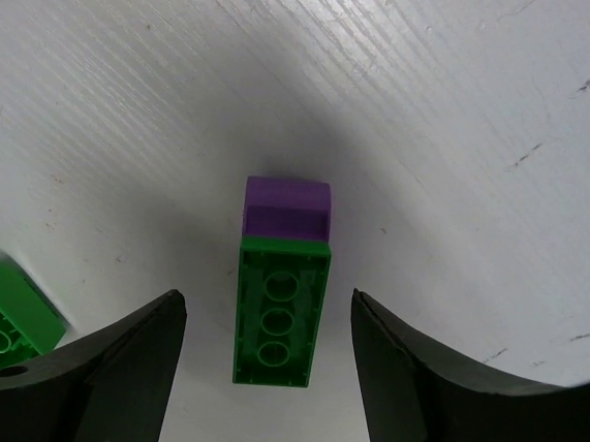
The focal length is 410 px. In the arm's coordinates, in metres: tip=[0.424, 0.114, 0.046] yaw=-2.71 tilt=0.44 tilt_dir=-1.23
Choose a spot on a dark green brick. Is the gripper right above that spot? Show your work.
Dark green brick: at (281, 311)
Spot straight below the gripper: (267, 298)
Gap right in the image ≈ 0.005 m
Gap up in the image ≈ -0.006 m
Image right, in the arm's axes = (cos(yaw), sin(yaw)) = (cos(-2.71), sin(-2.71)) = (-0.908, -0.418)
Image up, in the arm's axes = (-sin(yaw), cos(yaw)) = (0.418, -0.908)
Move = gap right × image right + gap up × image up = 0.005 × (-0.908, -0.418) + (-0.006) × (0.418, -0.908) = (-0.007, 0.003) m
New position = tip + move = (0.424, 0.114) + (-0.007, 0.003) = (0.417, 0.117) m
Length of the move = √((-0.007)² + 0.003²) = 0.008 m
Lined up (within 0.02 m)? 0.008 < 0.02, so yes
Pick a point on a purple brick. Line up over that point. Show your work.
Purple brick: at (286, 207)
Spot straight below the gripper: (267, 298)
Gap right in the image ≈ 0.007 m
Gap up in the image ≈ 0.032 m
Image right, in the arm's axes = (cos(yaw), sin(yaw)) = (cos(-2.71), sin(-2.71)) = (-0.908, -0.418)
Image up, in the arm's axes = (-sin(yaw), cos(yaw)) = (0.418, -0.908)
Move = gap right × image right + gap up × image up = 0.007 × (-0.908, -0.418) + 0.032 × (0.418, -0.908) = (0.007, -0.032) m
New position = tip + move = (0.424, 0.114) + (0.007, -0.032) = (0.431, 0.082) m
Length of the move = √(0.007² + (-0.032)²) = 0.033 m
Lined up before moving (within 0.02 m)? 0.033 ≥ 0.02, so no
